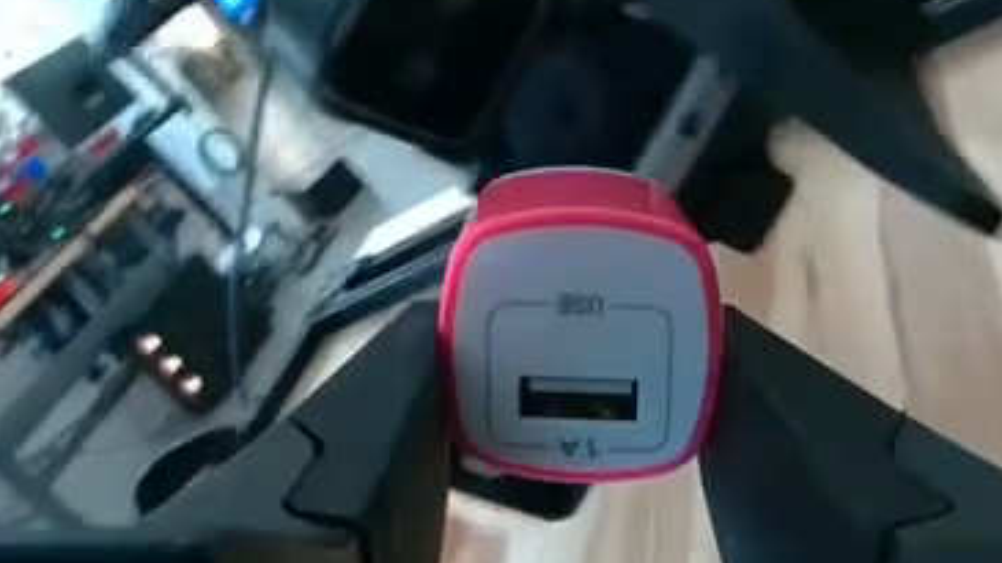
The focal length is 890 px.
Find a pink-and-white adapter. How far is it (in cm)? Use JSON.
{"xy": [580, 341], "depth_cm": 8.9}
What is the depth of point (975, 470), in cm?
6.5
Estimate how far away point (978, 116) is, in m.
0.449
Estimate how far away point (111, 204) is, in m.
3.770
